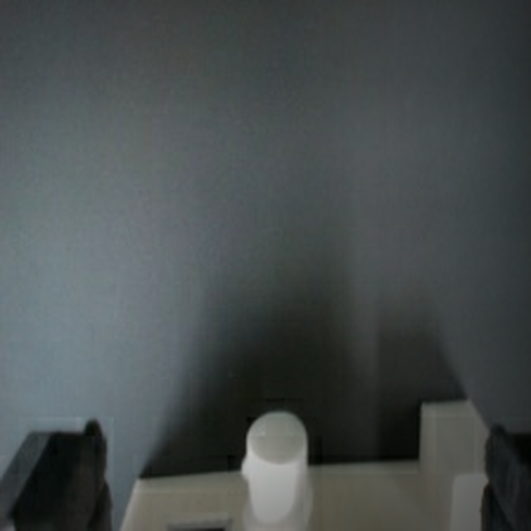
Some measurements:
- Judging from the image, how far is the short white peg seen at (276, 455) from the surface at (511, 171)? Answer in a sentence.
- The short white peg seen at (276, 455) and the surface at (511, 171) are 10.6 cm apart.
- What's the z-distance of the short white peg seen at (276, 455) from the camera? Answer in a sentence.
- From the viewpoint of this photo, the short white peg seen at (276, 455) is 11.9 cm away.
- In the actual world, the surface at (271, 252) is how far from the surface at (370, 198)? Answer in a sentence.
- The surface at (370, 198) lies at a distance from the surface at (271, 252) of about 4.0 cm.
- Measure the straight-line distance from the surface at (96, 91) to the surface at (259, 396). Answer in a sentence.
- The segment joining the surface at (96, 91) and the surface at (259, 396) has a length of 9.0 cm.
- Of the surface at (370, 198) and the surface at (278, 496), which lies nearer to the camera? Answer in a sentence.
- Looking at the surface at (370, 198) and the surface at (278, 496), what sits nearer the lens is the surface at (278, 496).
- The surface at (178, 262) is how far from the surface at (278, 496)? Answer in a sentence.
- In the real scene, the surface at (278, 496) and the surface at (178, 262) are separated by 6.3 cm, point to point.
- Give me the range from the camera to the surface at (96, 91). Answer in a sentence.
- The distance between the lens and the surface at (96, 91) is 13.6 cm.
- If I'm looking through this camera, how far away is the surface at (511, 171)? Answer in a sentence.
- From the viewpoint of this photo, the surface at (511, 171) is 14.1 cm away.
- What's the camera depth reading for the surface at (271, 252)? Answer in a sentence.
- Measured from the camera, the surface at (271, 252) is 14.5 cm away.
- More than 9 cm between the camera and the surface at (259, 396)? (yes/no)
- Yes
